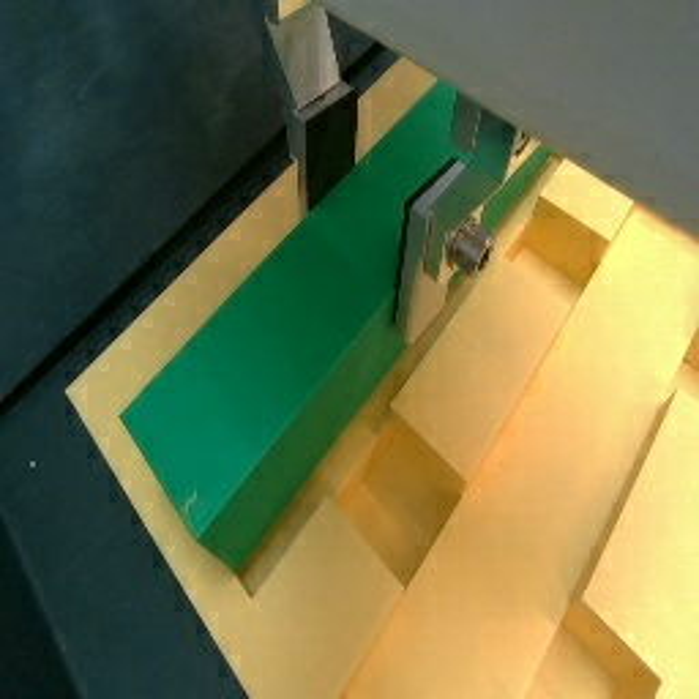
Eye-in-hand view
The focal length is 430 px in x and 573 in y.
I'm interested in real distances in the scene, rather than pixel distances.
[request] Tell me how far it is between the spot at pixel x=427, y=238 and the spot at pixel x=238, y=432.
[reply] 6.0 cm
[request] Tell me how far it is between the spot at pixel x=80, y=563 and the spot at pixel x=165, y=47.
[reply] 21.7 cm
[request] Tell me how far it is between the spot at pixel x=621, y=541 and the spot at pixel x=263, y=244.
[reply] 15.6 cm
[request] What is the depth value of the spot at pixel x=238, y=432?
[reply] 11.0 cm
[request] Is the spot at pixel x=621, y=541 in front of the spot at pixel x=263, y=244, as seen from the camera? (yes/no)
[reply] Yes
[request] Which of these is closer to the viewer: the spot at pixel x=427, y=238 or the spot at pixel x=80, y=563?
[reply] The spot at pixel x=427, y=238
[request] What's the depth to the spot at pixel x=339, y=643?
[reply] 12.5 cm
[request] Please report the distance between the lens and the spot at pixel x=165, y=47.
[reply] 25.1 cm
